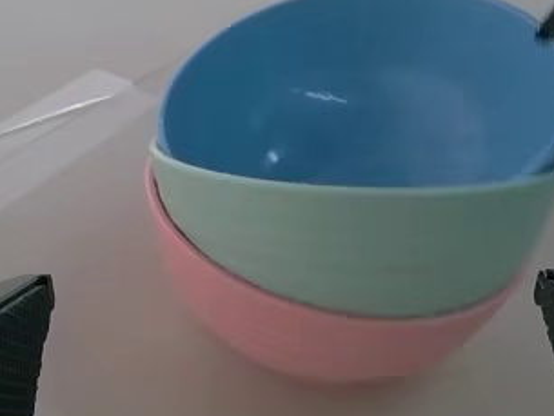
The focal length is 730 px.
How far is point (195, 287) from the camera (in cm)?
22.4
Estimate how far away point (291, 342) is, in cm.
21.1
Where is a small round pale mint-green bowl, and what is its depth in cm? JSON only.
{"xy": [367, 237], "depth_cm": 18.3}
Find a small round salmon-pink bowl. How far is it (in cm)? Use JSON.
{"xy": [313, 327], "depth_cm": 20.4}
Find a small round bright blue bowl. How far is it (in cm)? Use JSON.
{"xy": [367, 95], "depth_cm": 28.6}
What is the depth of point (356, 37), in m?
0.28
